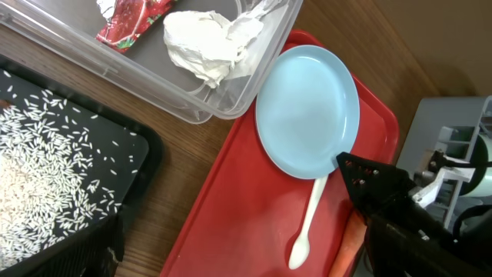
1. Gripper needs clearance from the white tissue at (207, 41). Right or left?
Right.
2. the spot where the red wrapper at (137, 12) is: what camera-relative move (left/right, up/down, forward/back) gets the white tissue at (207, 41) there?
Left: 0.070 m, then up: 0.029 m, then forward: 0.000 m.
